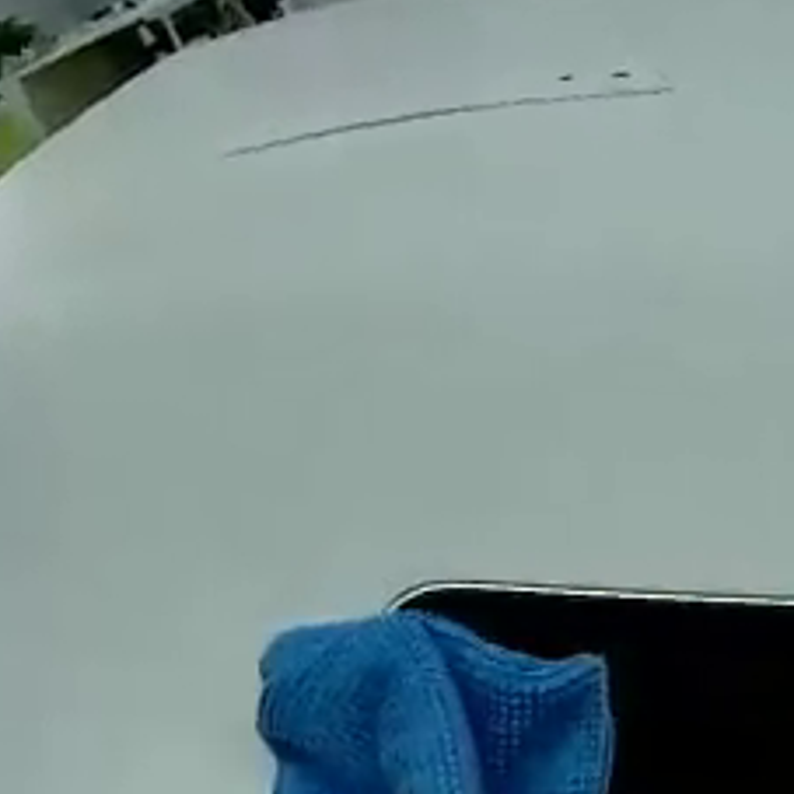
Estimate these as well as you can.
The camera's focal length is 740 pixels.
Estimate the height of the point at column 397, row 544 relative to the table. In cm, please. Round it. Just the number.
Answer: 0
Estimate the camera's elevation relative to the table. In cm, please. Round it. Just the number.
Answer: 15
